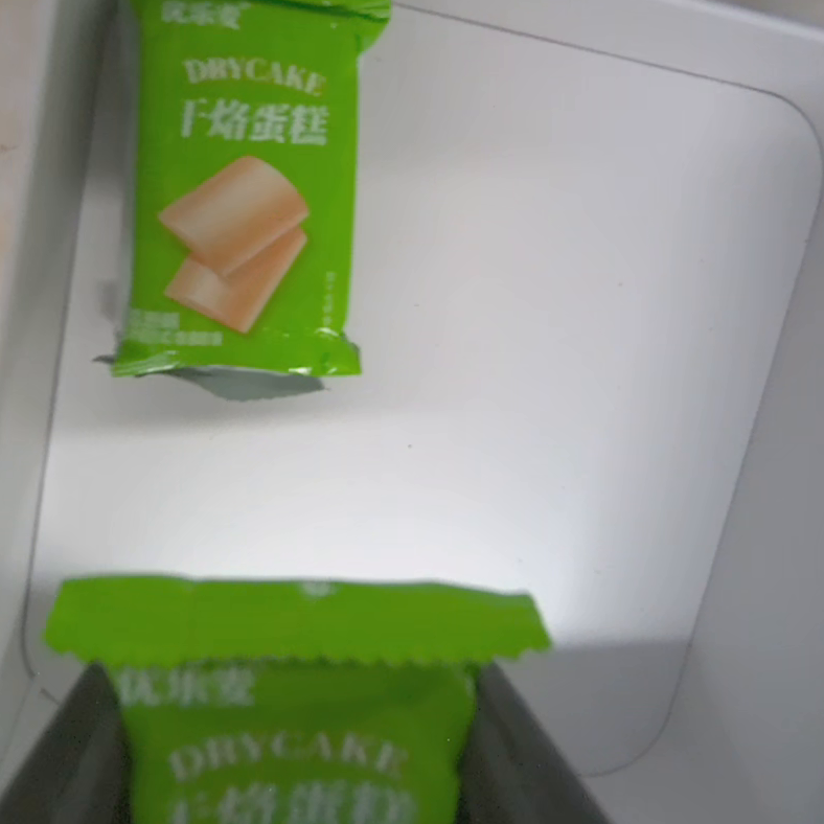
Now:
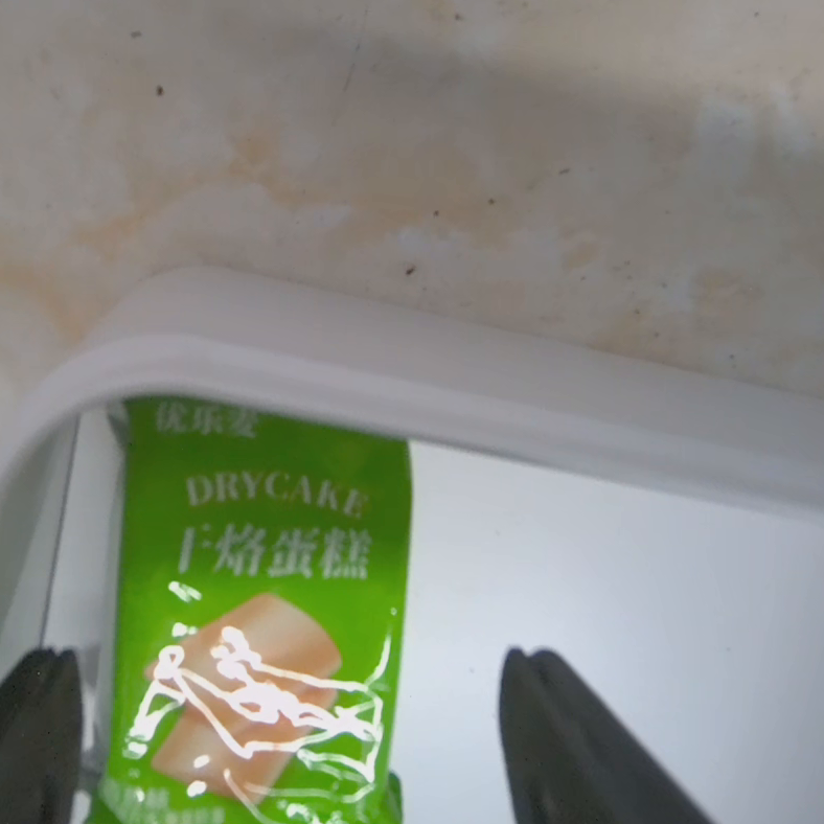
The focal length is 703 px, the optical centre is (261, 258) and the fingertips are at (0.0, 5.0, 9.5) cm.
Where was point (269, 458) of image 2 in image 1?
[250, 46]
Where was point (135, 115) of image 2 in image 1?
out of view
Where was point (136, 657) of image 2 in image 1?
[151, 206]
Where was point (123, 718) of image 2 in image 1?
[141, 259]
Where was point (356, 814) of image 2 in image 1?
[322, 342]
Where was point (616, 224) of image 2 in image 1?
out of view
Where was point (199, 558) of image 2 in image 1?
[197, 126]
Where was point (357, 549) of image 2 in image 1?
[317, 121]
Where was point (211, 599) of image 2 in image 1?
[207, 160]
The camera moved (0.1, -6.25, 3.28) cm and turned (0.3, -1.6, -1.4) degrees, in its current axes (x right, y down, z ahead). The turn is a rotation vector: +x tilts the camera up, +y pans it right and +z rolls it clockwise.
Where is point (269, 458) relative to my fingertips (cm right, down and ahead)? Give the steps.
In image 1: (250, 46)
Lens distortion: small
Corrected for the turn = (250, 46) rotated by (-0.3, 1.6, 1.4) degrees = (275, 50)
Disparity in y = 50 - 458 = -408 px
Pixels from centre = 50 - 258 = -208 px
Depth = (focal length * move down - pixels from centre * move ahead) / disparity = (703 * (-6.25) - (-208) * 3.28) / (-408) = (-4393.75 - (-682.24)) / (-408) = -3711.51 / (-408) = 9.1 cm
Right of the camera: about 0.1 cm
Down from the camera: about 2.4 cm
Offset = (right, down, depth) - fingertips = (0.1, 2.4, 9.1) - (0.0, 5.0, 9.5) = (0.1, -2.6, -0.4) cm
Would the fingertips close on that exact spot? no
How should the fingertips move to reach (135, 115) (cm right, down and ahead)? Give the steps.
In image 1: out of view, so can't triangulate
Estimated depth: about 11.9 cm
Right of the camera = (x - centre x) * depth / focal length = (135 - 261) * 11.9 / 703 = -2.1 cm
Down from the camera = (y - centre y) * depth / focal length = (115 - 258) * 11.9 / 703 = -2.4 cm
Offset = (right, down, depth) - fingertips = (-2.1, -2.4, 11.9) - (0.0, 5.0, 9.5) = (-2.1, -7.4, 2.4) cm
Would the fingertips close on that exact spot? no
